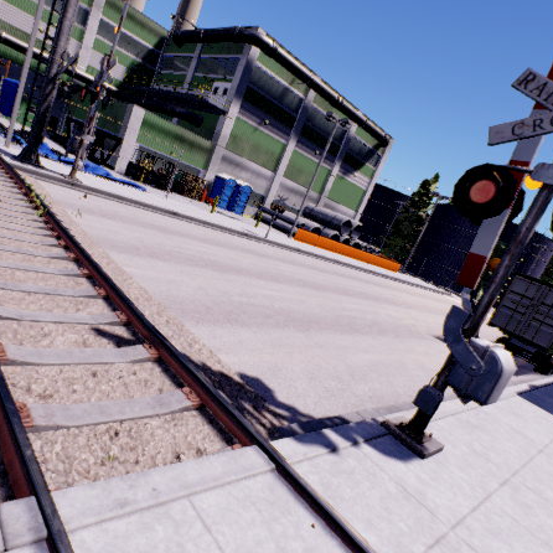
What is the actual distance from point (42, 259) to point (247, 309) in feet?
14.8

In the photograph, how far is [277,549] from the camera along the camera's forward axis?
9.63ft

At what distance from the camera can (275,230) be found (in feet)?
125

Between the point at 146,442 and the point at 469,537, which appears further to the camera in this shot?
the point at 469,537

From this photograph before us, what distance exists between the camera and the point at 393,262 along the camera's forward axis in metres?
45.6

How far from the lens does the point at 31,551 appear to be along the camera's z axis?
2.18m

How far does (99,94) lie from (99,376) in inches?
575

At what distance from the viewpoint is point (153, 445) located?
3.65m

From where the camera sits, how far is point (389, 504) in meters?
4.07

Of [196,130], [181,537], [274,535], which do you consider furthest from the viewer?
[196,130]

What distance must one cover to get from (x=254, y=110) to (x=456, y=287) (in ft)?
138

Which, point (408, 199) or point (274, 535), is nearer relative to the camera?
point (274, 535)

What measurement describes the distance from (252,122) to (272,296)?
2916 centimetres

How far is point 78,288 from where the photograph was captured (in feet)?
21.1

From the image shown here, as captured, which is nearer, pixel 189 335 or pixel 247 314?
pixel 189 335

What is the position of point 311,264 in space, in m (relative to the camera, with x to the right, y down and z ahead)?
(2.04, -0.68, 23.69)

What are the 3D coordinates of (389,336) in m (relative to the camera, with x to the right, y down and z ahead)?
(3.67, 1.97, 13.15)

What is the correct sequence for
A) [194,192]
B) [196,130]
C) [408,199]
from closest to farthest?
[194,192], [196,130], [408,199]

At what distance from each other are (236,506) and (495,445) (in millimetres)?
5524

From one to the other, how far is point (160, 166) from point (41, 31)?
18701 mm

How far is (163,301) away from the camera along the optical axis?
304 inches

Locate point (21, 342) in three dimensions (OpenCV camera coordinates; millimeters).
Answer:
(-2890, 752, 4312)

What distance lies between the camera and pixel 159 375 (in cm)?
487
